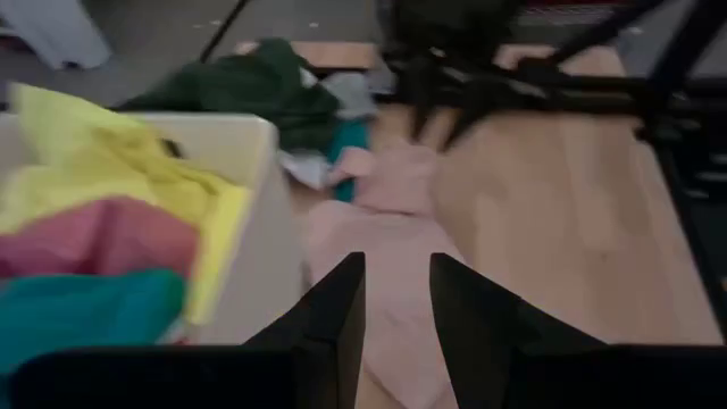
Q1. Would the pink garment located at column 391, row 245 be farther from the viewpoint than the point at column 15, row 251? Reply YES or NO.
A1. YES

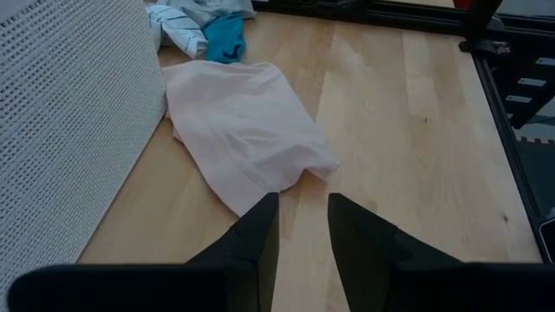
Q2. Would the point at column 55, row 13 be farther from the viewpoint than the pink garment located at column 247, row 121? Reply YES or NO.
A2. NO

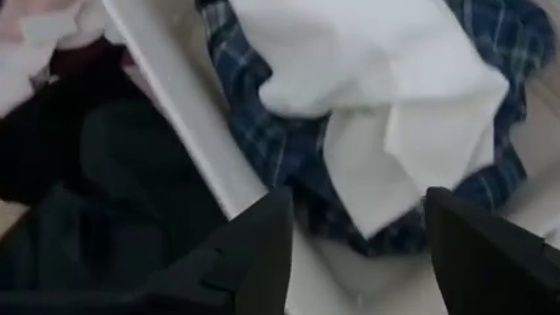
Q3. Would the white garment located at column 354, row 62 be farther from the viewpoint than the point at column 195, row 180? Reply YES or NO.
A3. NO

